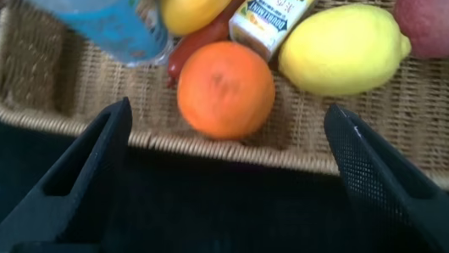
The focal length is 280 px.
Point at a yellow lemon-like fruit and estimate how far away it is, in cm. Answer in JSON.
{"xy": [346, 49], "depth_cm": 18.0}
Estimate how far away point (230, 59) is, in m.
0.18
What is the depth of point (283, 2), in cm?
20.4
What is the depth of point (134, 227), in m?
0.25
